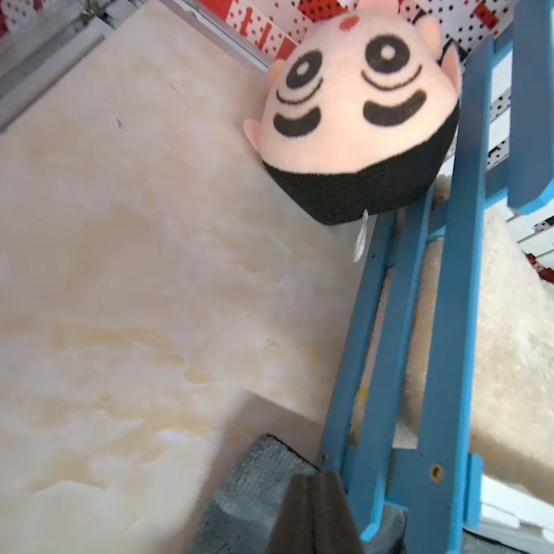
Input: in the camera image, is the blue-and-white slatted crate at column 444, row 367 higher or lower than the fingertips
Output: higher
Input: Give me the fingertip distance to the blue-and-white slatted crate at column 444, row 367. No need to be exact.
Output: 75 millimeters
